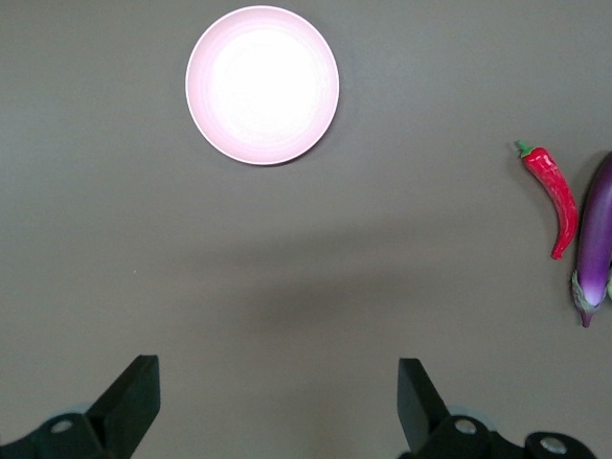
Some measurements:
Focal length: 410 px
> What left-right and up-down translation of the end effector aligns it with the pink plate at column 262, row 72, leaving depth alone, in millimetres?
left: 47; up: 212
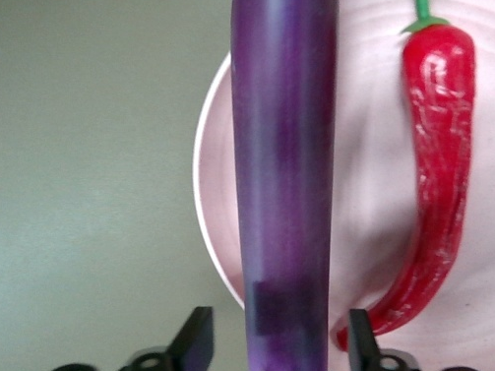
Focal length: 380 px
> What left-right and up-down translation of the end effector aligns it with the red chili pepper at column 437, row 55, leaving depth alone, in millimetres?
right: 61; up: 112
